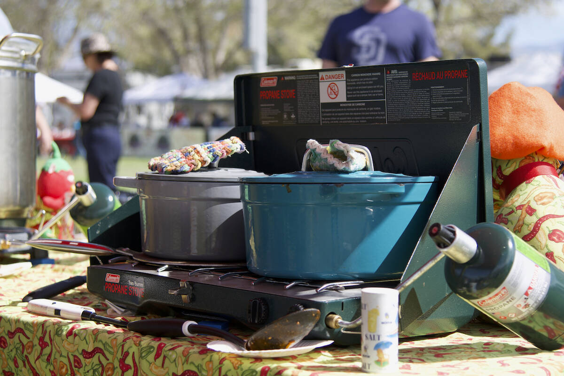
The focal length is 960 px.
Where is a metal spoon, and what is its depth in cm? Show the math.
Position in the image: (255, 341)
Edges: (127, 326), (309, 330)
Size in pixels = sqrt((309 - 127)^2 + (330 - 326)^2) = 182 px
True size ≈ 21.6 cm
Distance = focal length * true size / size in pixels = 960 * 21.6 / 182 = 113.9 cm
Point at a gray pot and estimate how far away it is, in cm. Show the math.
Position in the image: (191, 214)
Edges: (114, 184), (243, 226)
Size in pixels = sqrt((243 - 114)^2 + (226 - 184)^2) = 136 px
True size ≈ 19.2 cm
Distance = focal length * true size / size in pixels = 960 * 19.2 / 136 = 135.5 cm
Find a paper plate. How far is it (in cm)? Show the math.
Position in the image: (268, 353)
Edges: (208, 348), (332, 342)
Size in pixels = sqrt((332 - 208)^2 + (348 - 342)^2) = 124 px
True size ≈ 14.6 cm
Distance = focal length * true size / size in pixels = 960 * 14.6 / 124 = 113.0 cm
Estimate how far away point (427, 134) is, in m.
1.34
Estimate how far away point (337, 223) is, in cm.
119.5
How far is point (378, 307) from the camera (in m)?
1.09
